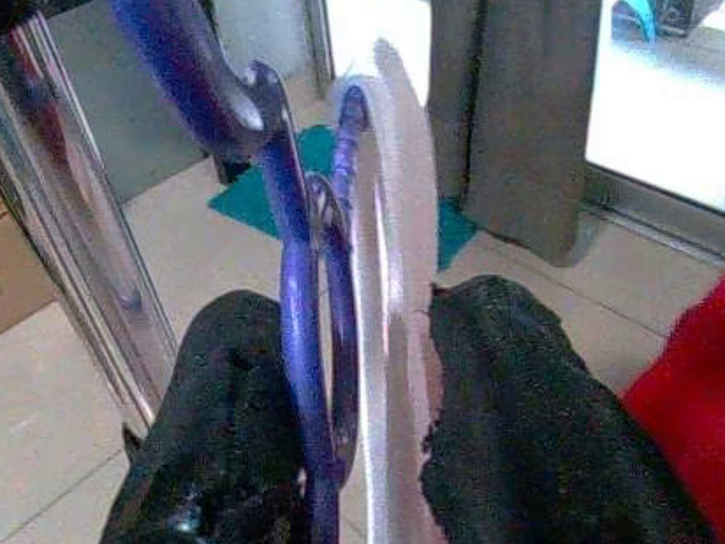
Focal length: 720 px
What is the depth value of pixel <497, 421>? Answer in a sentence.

It's 69 mm away.

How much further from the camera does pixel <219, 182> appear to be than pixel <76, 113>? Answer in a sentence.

The gap is 1313 mm.

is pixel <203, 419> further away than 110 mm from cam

No

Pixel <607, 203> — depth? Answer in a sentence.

It's 1237 mm away.

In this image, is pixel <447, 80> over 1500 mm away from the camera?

No

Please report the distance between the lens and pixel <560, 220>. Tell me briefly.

Looks like 1055 mm.

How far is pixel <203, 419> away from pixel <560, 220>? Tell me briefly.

~1037 mm

